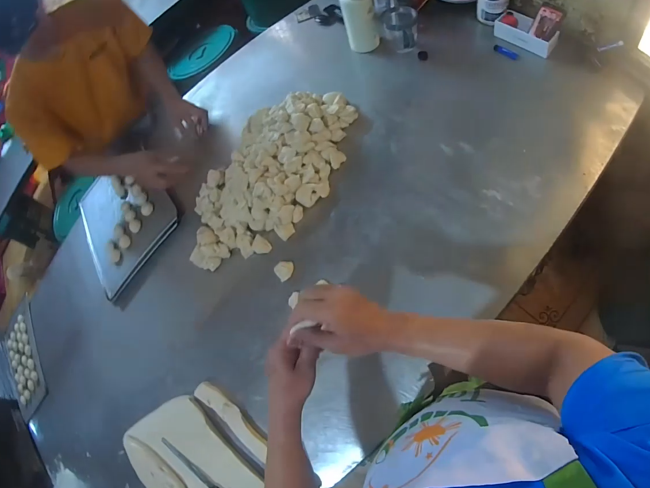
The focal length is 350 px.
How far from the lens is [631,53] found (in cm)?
61.8

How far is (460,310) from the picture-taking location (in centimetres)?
65.5

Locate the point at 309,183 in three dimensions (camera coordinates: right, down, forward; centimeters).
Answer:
(-3.7, -13.7, 80.4)

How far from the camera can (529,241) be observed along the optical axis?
648 mm

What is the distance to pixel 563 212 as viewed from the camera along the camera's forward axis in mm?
648

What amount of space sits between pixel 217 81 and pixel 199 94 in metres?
0.07

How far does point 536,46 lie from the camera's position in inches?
30.43

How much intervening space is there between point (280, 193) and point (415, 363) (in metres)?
0.47

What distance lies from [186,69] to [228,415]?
188.7 centimetres

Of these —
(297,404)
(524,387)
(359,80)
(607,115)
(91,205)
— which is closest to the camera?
(524,387)

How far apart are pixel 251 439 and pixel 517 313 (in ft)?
4.15

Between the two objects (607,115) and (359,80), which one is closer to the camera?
(607,115)

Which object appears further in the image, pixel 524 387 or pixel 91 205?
pixel 91 205

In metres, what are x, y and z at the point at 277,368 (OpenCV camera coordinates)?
(-0.068, 0.162, 0.447)

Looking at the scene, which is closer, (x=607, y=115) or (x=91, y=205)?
(x=607, y=115)

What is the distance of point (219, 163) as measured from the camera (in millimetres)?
899

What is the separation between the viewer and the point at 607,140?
65.2 centimetres

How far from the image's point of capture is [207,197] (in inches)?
33.87

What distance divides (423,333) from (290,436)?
22.9 centimetres

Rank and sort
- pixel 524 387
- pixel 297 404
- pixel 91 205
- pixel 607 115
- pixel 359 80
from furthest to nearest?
pixel 91 205, pixel 359 80, pixel 607 115, pixel 297 404, pixel 524 387

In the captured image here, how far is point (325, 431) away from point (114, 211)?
0.86 metres

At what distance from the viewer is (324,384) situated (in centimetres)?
67.6

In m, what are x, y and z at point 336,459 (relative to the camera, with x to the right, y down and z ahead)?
(0.000, 0.434, 0.621)
